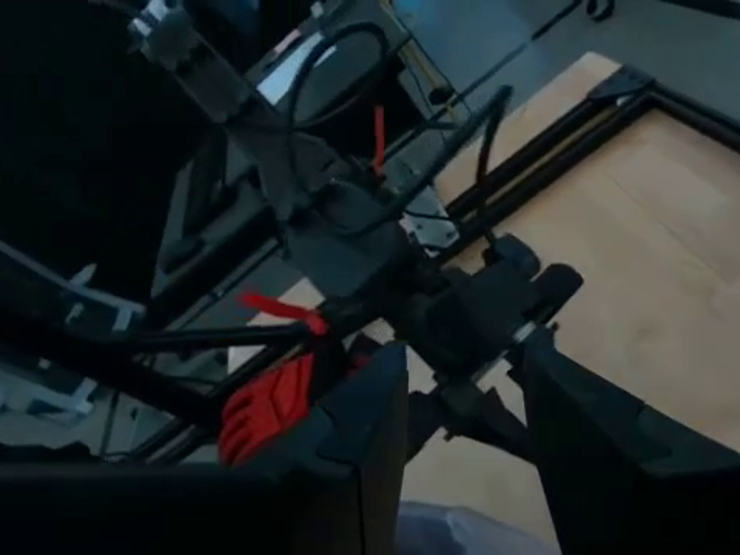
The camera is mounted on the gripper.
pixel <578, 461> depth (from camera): 71 millimeters
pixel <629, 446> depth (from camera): 59 millimeters
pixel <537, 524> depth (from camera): 425 millimeters
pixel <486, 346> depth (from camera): 295 millimeters
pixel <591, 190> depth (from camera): 644 millimeters
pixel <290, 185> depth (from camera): 329 millimeters
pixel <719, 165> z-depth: 534 millimeters
